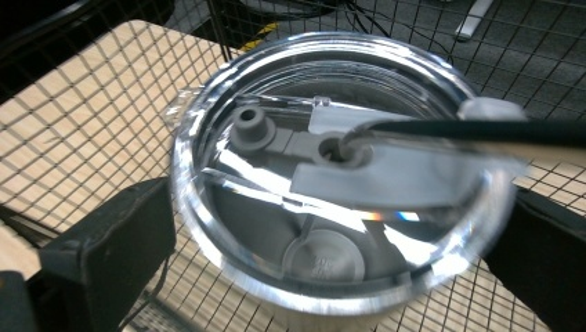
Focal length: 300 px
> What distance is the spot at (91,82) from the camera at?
0.380 m
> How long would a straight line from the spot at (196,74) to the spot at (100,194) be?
0.176 m
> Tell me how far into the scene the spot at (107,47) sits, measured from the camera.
0.420 m
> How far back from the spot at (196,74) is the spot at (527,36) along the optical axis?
0.949 m
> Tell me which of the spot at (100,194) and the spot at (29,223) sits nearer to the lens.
the spot at (29,223)
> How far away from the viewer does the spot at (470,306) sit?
0.203 m
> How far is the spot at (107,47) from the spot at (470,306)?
0.512 m
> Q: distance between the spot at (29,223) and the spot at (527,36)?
1.759 m
